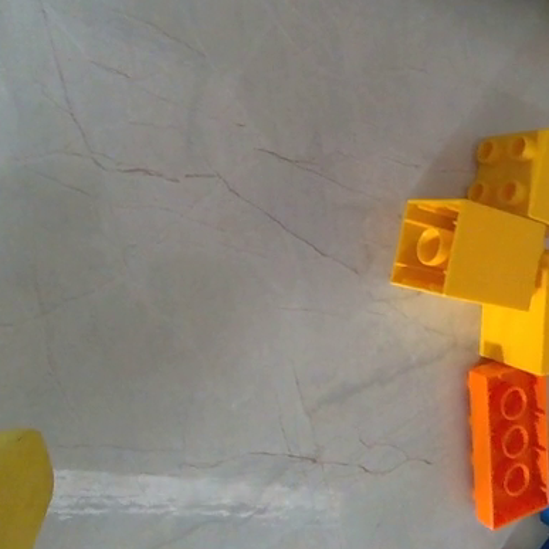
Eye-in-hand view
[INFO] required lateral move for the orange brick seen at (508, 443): right
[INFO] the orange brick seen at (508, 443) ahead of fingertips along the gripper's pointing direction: 10 cm
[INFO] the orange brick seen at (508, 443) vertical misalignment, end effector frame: 10 cm down
